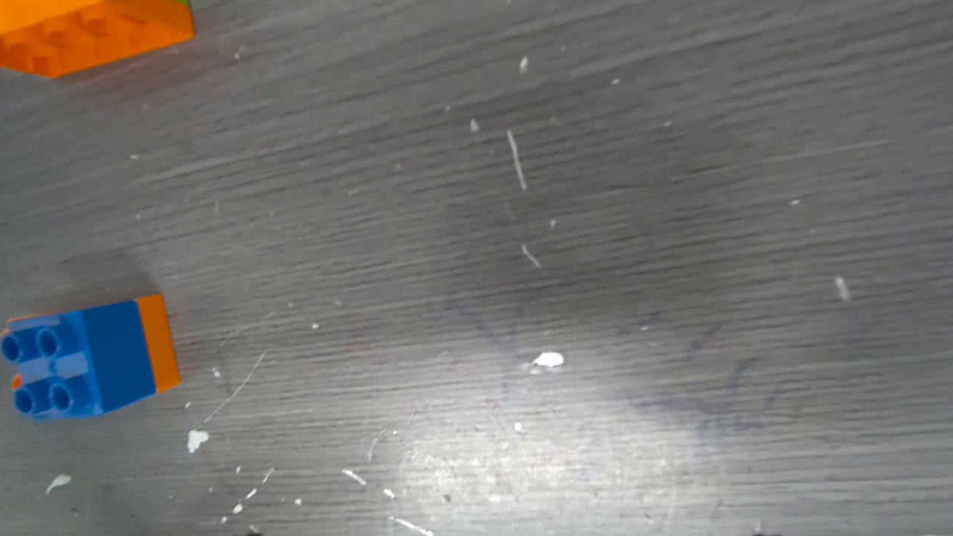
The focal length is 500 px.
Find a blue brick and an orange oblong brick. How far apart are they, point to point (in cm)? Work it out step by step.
Blue brick: at (81, 362), depth ≈ 16.1 cm
Orange oblong brick: at (86, 19), depth ≈ 14.6 cm
Difference across the image ≈ 9.7 cm
Depth difference = 16.1 - 14.6 = 1.5 cm
Total distance = sqrt(difference across the image^2 + depth difference^2) = sqrt(9.7^2 + 1.5^2) = 9.8 cm
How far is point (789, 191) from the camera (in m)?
0.129
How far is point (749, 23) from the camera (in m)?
0.127
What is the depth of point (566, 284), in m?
0.147
